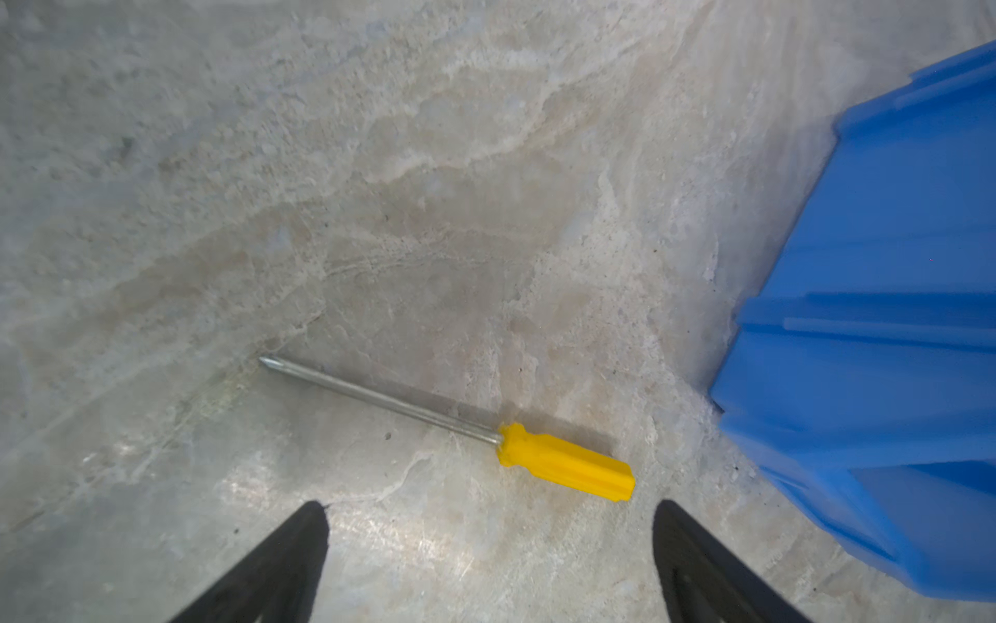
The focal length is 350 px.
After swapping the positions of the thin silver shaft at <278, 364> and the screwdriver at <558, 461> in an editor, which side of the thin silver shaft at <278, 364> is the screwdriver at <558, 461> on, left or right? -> left
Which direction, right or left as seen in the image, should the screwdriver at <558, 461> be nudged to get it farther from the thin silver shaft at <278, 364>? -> right
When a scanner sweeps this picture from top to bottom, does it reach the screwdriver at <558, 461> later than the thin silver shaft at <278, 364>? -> yes
